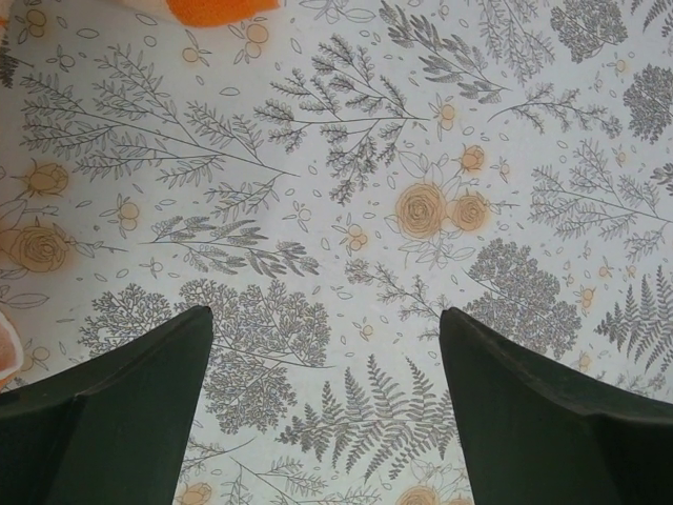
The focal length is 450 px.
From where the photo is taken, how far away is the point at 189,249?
27.8 centimetres

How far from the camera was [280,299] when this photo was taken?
0.30 meters

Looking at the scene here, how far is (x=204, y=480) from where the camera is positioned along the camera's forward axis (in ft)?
0.99

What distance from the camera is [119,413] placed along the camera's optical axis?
0.09 m

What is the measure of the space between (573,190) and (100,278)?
35.2 cm

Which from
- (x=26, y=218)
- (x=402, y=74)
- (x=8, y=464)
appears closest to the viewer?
(x=8, y=464)

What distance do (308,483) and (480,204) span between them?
0.790 feet

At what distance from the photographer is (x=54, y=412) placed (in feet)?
0.22

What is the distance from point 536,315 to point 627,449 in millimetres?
342

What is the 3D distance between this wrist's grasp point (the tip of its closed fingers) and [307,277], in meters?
0.16

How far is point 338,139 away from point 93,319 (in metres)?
0.19

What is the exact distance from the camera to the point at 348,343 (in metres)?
0.32

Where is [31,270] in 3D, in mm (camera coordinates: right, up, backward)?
(-173, -10, -252)

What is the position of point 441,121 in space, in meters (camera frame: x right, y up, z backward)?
(0.074, 0.092, -0.320)

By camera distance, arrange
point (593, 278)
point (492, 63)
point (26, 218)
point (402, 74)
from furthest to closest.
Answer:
1. point (593, 278)
2. point (492, 63)
3. point (402, 74)
4. point (26, 218)

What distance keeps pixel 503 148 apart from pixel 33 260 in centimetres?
31.9

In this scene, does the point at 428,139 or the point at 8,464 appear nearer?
the point at 8,464

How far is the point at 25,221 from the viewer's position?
0.25 metres

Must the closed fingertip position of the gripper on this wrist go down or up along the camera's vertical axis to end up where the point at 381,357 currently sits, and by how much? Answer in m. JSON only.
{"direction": "down", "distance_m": 0.055}

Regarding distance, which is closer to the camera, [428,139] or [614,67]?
[428,139]

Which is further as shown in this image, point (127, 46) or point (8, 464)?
point (127, 46)

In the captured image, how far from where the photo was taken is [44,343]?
0.851ft

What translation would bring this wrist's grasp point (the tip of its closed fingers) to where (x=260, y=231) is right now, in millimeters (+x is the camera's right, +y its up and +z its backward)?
(-45, 34, -141)

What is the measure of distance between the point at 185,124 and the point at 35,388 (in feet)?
0.70

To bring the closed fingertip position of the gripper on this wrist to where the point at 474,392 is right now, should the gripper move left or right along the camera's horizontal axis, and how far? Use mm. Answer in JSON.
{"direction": "right", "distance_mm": 39}

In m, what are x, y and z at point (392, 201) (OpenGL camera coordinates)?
(0.039, 0.036, -0.316)

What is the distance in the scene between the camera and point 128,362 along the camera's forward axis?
96 millimetres
